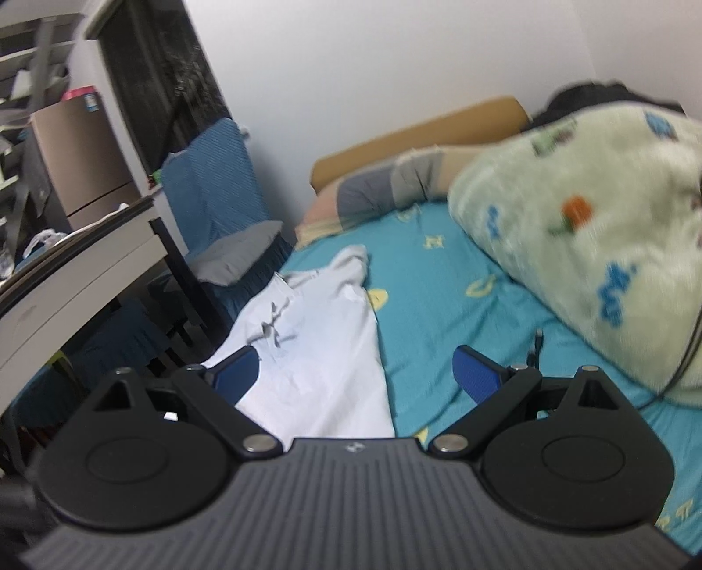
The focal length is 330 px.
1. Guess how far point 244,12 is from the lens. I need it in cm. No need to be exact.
104
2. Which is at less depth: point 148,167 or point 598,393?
point 598,393
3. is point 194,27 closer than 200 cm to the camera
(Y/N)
Y
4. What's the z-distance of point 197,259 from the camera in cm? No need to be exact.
116
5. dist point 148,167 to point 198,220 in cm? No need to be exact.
71
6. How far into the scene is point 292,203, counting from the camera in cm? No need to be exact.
147
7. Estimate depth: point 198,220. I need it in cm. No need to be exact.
152
